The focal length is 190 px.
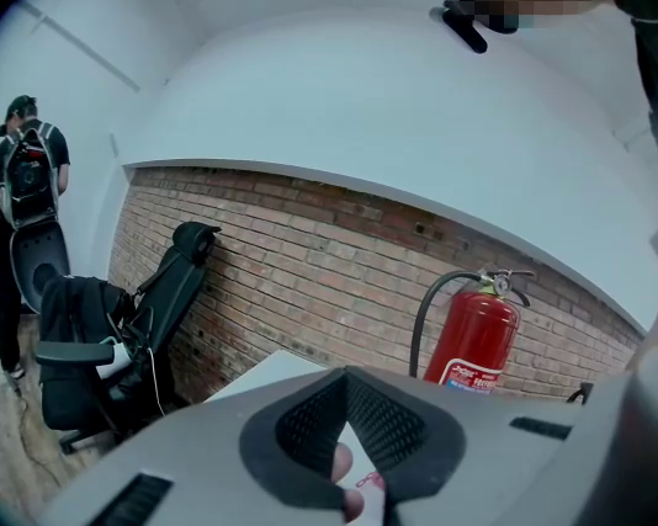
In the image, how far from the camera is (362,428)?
0.261ft

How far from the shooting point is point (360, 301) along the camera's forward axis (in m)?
0.674

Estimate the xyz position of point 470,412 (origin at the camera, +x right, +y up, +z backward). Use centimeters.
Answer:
(5.3, -5.6, -4.6)

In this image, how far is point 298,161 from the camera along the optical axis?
2.059 ft

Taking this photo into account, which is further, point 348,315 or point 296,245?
point 296,245

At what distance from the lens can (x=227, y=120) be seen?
749 millimetres

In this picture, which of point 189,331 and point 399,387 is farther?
point 189,331

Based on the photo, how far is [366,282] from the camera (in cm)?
67.7

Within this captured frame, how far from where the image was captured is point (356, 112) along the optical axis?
601mm

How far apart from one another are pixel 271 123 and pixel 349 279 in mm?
721

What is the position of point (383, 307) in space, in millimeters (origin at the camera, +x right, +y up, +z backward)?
(201, -163, -653)

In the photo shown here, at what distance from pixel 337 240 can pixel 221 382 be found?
2.892ft

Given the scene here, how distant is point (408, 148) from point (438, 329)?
2.157ft

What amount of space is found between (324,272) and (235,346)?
530mm

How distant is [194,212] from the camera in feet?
2.957

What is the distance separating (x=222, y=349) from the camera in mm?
770

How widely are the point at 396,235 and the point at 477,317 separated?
18.94 inches

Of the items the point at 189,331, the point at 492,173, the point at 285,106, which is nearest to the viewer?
the point at 492,173

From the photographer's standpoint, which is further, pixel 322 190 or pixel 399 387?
pixel 322 190

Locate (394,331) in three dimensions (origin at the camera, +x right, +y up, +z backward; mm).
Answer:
(242, -255, -633)

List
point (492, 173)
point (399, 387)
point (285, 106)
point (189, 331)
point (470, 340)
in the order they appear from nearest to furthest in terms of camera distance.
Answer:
point (399, 387) → point (470, 340) → point (492, 173) → point (285, 106) → point (189, 331)

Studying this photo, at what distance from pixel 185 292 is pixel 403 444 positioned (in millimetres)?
724

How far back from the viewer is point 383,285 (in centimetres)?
66.3
